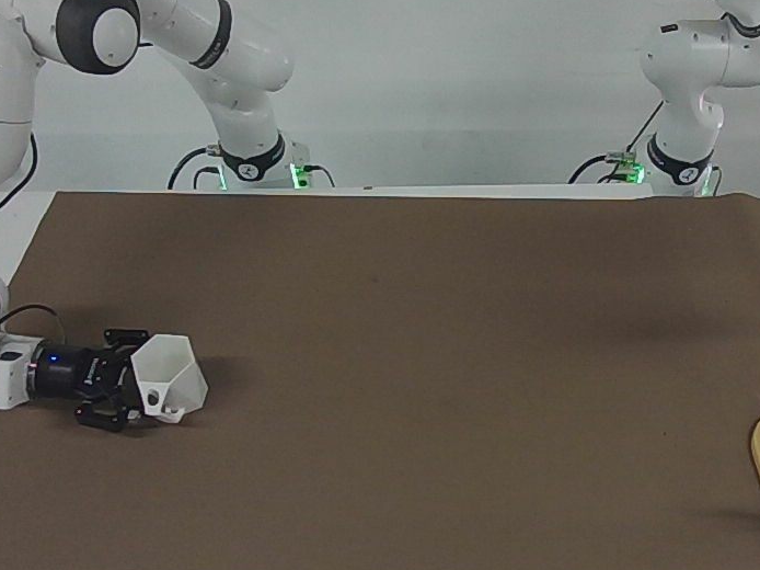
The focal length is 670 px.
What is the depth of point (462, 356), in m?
1.041
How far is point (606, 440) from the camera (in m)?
0.965
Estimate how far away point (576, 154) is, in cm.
196.5
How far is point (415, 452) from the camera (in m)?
0.946
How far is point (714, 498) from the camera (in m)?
0.915
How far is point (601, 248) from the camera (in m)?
1.175
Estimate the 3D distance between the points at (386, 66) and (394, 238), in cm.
74.2
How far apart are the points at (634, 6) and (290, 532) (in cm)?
141.5
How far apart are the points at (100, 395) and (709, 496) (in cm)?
83.9
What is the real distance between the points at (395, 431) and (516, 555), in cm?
24.0
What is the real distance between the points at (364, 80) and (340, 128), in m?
0.169
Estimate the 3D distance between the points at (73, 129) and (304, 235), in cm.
108.1
